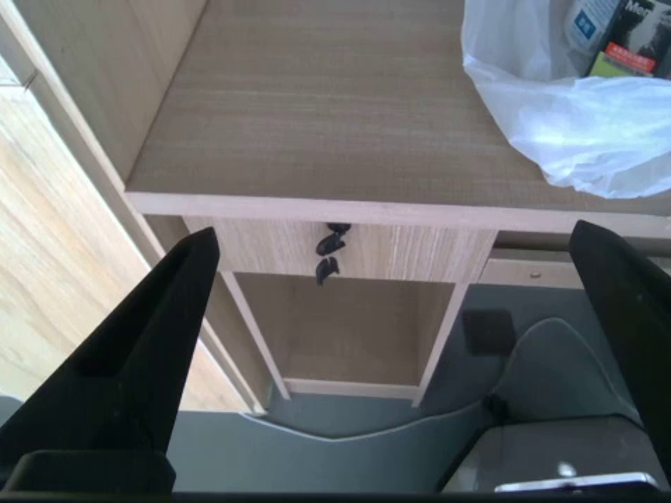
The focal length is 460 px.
the depth at point x=118, y=345?
Options: 182 millimeters | 91 millimeters
Answer: 91 millimeters
the depth at point x=229, y=64?
Options: 1919 millimeters | 3839 millimeters | 960 millimeters | 480 millimeters
Answer: 480 millimeters
the depth at point x=172, y=30?
Options: 290 millimeters | 181 millimeters | 747 millimeters | 465 millimeters
Answer: 465 millimeters
the depth at point x=362, y=387?
Options: 1594 millimeters | 909 millimeters
Answer: 909 millimeters
the depth at point x=482, y=351?
Options: 1012 millimeters | 269 millimeters | 651 millimeters | 418 millimeters
Answer: 1012 millimeters
